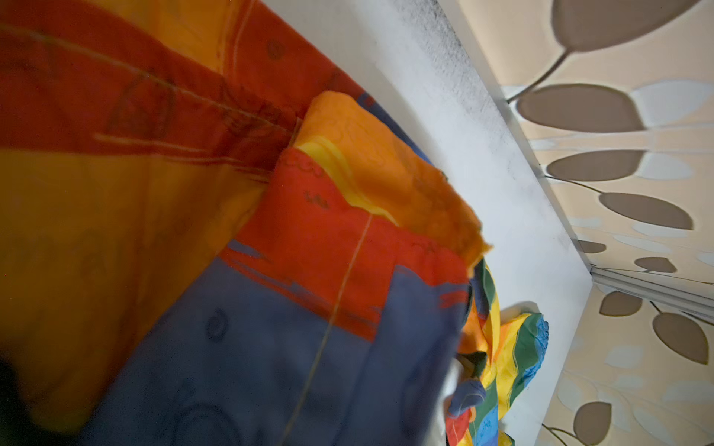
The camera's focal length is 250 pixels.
Query: how about the surface at (642, 204), is it farther than 60 cm from the camera
Result: no
Query: Work out how far the surface at (534, 304) is from the camera's viewpoint. A rough figure will do.
Result: 39 cm
Query: Which is further off, the surface at (346, 50) or the surface at (648, 20)?
Result: the surface at (648, 20)
Query: How much distance separates the camera from the surface at (492, 49)? A rough figure will do.
Result: 21 cm
Query: Which is farther away in this picture, the surface at (538, 309) or the surface at (550, 26)?
Result: the surface at (538, 309)
Query: What is the direct line distance between the surface at (648, 20) and the surface at (550, 26)? A rough figure will do.
Result: 5 cm
